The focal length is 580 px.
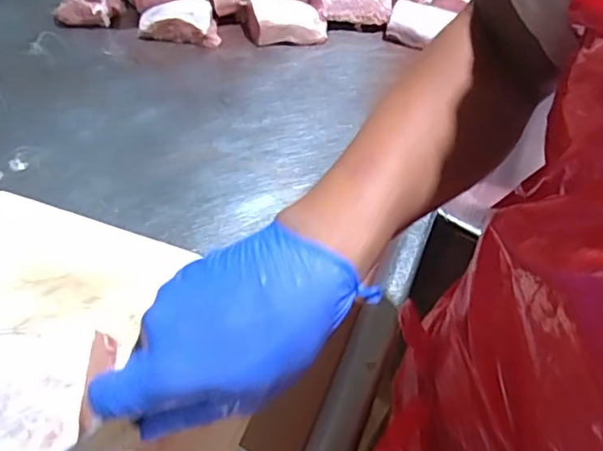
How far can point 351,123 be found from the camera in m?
0.889

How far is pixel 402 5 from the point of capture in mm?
1090

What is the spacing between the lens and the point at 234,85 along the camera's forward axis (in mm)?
991

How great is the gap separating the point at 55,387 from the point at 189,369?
9.6 centimetres

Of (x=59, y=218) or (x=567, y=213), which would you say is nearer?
(x=567, y=213)

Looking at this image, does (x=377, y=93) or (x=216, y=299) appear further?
(x=377, y=93)

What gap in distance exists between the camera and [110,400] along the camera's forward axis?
290mm

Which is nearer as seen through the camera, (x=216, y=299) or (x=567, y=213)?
(x=567, y=213)

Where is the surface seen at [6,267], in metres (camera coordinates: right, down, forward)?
(-0.238, 0.032, 0.471)

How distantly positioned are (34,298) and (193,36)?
2.496ft

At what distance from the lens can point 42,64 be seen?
105.5 centimetres

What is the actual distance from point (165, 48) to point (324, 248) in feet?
3.037

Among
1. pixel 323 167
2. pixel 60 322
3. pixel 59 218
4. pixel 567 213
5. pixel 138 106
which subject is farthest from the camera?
pixel 138 106

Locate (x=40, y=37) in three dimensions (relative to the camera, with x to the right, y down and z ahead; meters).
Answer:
(-0.537, -0.389, 1.144)

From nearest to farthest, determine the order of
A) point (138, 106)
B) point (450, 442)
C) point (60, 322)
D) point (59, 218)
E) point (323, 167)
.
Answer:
point (450, 442) → point (60, 322) → point (59, 218) → point (323, 167) → point (138, 106)

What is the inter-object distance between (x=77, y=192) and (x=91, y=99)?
23.9 centimetres

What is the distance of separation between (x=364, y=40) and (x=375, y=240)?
90.6cm

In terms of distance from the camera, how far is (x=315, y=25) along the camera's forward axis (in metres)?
1.060

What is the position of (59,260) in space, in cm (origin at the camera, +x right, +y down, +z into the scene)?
(-19.7, 2.6, 47.4)

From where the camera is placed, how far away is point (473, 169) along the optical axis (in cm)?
38.0

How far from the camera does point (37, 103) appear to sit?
0.954m

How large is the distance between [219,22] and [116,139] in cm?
40.3

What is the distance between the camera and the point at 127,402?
0.288 m
